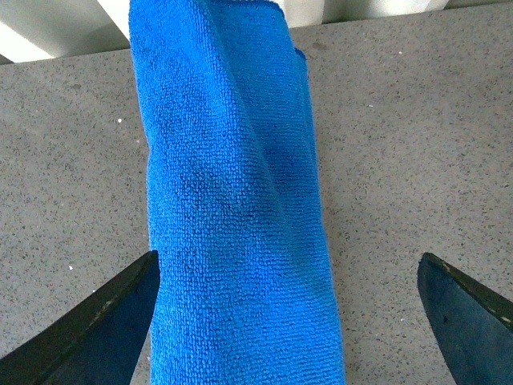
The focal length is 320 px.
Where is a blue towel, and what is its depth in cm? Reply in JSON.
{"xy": [246, 314], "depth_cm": 15.4}
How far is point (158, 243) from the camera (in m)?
0.163
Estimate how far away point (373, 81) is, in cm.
33.8
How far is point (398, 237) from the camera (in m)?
0.302
